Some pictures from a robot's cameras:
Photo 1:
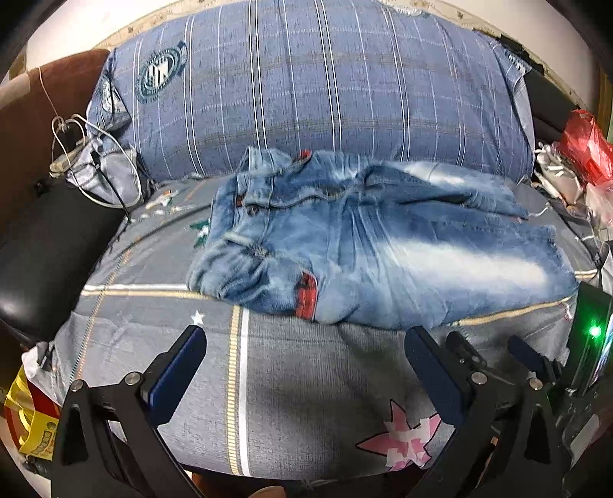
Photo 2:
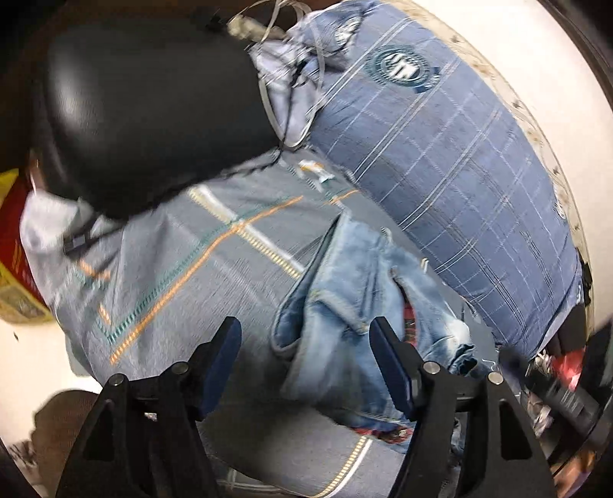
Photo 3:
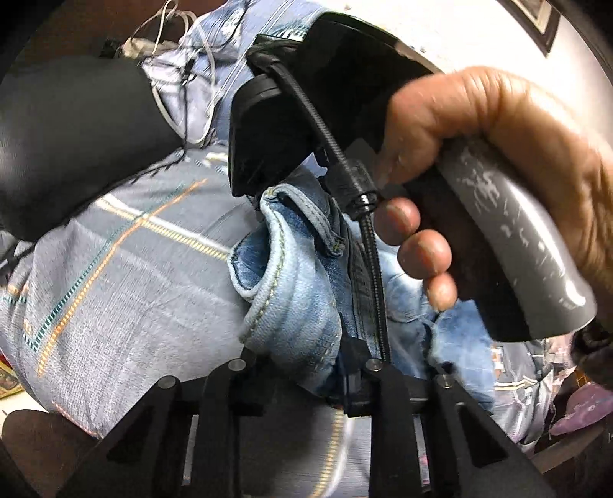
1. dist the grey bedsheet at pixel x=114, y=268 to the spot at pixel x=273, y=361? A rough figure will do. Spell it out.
One hundred fifty-one millimetres.
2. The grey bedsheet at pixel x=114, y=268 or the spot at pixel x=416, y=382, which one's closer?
The spot at pixel x=416, y=382.
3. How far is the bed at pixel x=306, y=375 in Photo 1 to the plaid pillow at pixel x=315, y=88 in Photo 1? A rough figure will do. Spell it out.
Four hundred seventy-eight millimetres.
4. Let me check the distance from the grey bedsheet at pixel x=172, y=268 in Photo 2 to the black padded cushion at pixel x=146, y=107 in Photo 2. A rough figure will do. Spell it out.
One hundred fifty-four millimetres.
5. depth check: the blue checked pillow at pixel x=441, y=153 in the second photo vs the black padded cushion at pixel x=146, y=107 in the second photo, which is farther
The blue checked pillow.
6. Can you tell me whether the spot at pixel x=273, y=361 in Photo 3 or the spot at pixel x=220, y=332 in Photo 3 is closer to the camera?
The spot at pixel x=273, y=361 in Photo 3.
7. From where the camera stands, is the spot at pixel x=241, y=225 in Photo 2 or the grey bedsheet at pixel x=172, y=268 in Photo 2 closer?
The grey bedsheet at pixel x=172, y=268 in Photo 2.
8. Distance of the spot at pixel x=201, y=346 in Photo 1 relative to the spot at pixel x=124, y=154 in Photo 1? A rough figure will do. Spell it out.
Five hundred twenty-nine millimetres.
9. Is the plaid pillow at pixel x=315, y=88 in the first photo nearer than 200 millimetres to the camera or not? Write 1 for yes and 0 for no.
0
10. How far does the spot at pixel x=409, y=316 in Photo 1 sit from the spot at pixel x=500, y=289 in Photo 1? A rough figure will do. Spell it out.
One hundred forty millimetres.
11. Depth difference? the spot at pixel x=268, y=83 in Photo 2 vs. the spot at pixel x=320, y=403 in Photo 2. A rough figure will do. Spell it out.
One hundred fifty-seven millimetres.
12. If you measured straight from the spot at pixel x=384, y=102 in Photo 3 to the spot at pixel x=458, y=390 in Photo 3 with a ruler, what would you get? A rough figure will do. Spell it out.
One hundred seven millimetres.
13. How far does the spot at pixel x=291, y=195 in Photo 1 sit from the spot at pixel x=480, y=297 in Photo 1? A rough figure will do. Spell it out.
Two hundred seventy-two millimetres.
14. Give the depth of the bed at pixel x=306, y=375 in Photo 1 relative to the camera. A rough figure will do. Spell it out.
One hundred eighty-four millimetres.
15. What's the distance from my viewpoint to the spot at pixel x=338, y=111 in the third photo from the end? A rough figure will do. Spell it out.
Four hundred two millimetres.
